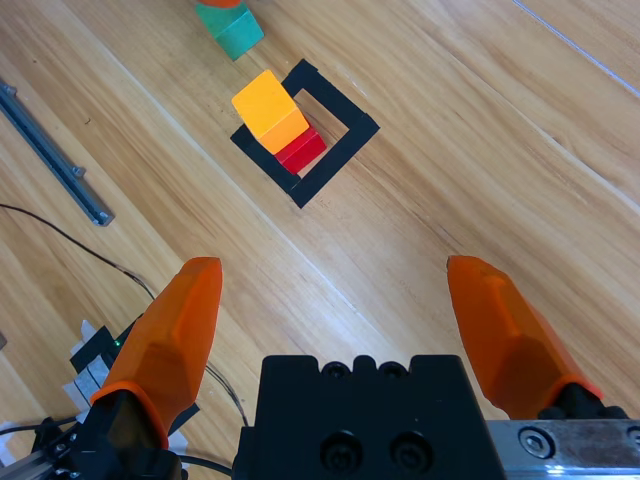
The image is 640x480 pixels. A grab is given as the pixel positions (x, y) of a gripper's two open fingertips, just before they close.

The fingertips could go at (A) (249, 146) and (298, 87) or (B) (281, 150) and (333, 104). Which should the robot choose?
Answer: A

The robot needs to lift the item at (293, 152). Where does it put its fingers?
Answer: [[250, 148], [307, 98]]

